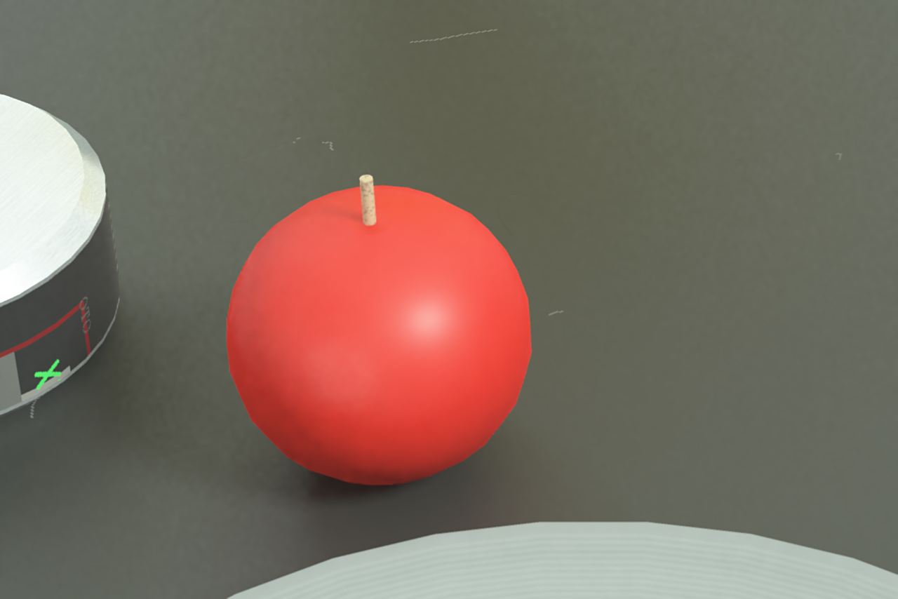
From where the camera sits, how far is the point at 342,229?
678 mm

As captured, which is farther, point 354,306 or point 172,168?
point 172,168

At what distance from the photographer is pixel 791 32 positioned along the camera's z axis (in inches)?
32.46

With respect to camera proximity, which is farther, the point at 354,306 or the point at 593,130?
the point at 593,130

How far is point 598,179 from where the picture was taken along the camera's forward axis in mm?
782

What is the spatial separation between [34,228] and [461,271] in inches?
3.83

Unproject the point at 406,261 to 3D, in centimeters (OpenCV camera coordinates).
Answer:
(-0.8, -0.7, 67.1)

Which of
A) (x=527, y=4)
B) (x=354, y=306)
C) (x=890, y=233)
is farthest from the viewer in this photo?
(x=527, y=4)

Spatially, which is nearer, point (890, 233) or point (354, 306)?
point (354, 306)

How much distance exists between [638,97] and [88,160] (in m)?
0.138

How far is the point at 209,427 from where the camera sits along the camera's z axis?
2.360 ft

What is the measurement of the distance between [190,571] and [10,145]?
11.1 centimetres

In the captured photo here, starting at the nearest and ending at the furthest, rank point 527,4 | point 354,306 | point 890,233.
point 354,306, point 890,233, point 527,4

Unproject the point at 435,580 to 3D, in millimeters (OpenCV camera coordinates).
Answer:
(-3, 52, 651)

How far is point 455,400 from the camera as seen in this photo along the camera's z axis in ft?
2.207

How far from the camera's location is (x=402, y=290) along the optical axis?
668mm

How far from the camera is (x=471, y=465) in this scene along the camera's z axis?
0.705 m

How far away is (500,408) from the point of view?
684mm

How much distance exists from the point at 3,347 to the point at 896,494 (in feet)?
0.592

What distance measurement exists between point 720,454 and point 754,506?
17 mm

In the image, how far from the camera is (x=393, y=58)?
82.5 cm

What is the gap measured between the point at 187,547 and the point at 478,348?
71mm

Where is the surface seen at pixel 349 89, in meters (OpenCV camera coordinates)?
(-0.023, -0.048, 0.815)
